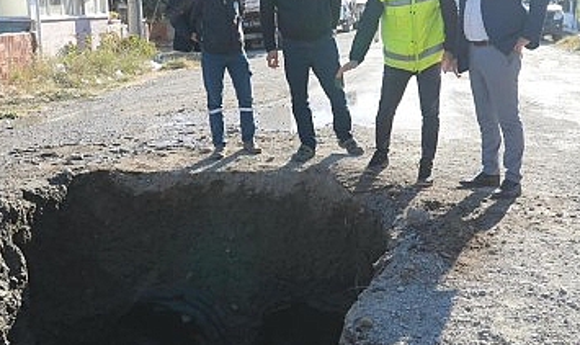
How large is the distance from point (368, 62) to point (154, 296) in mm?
14449

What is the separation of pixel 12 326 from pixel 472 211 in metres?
3.24

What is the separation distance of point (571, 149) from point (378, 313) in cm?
505

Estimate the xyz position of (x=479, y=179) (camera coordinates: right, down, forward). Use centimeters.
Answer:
(137, 5, 704)

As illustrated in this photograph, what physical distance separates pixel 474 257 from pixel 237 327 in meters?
3.01

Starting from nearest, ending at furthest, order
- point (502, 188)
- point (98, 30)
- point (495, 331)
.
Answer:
point (495, 331) < point (502, 188) < point (98, 30)

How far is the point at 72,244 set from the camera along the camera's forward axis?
24.7 feet

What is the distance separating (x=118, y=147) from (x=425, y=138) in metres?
3.19

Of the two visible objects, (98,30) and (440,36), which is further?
(98,30)

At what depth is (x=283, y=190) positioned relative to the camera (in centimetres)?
745

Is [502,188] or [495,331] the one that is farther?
[502,188]

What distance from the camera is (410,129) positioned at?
10.1 metres

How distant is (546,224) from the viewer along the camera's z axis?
6122 mm

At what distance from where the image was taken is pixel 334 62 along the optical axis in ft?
25.5

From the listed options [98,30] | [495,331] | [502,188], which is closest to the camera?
[495,331]

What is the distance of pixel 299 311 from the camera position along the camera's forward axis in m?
7.75

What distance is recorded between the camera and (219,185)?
24.9 ft

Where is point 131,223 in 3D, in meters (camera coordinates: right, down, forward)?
(-1.27, 0.41, 7.69)

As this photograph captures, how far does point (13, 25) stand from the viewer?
24459 mm

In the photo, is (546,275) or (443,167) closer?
(546,275)

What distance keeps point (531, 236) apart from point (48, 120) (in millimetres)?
8306

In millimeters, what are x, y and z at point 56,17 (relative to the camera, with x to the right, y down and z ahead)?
(-6673, -4431, 27425)

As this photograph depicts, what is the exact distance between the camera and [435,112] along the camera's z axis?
7.17 meters
